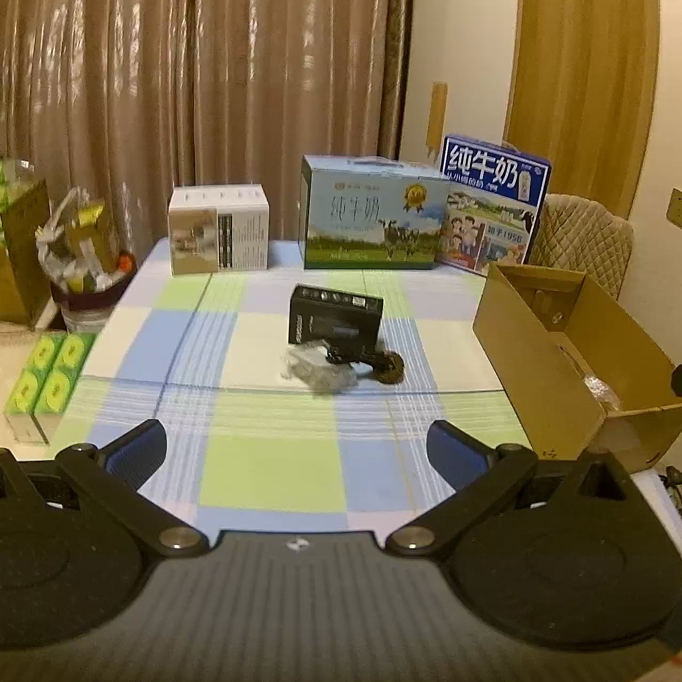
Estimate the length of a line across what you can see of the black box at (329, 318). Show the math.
True span ≈ 12.5 cm
Edge pixels: (289, 313), (379, 325)
Span in pixels = √((379 - 289)² + (325 - 313)²) = 91 px
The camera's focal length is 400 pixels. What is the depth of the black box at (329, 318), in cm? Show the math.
Depth = focal length · true span / span in pixels = 400 · 12.5 / 91 = 54.9 cm
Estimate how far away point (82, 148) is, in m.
1.43
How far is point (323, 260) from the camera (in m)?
0.77
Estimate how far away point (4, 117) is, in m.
1.30
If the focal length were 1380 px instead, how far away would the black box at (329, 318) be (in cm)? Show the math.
Depth = focal length · true span / span in pixels = 1380 · 12.5 / 91 = 189.6 cm
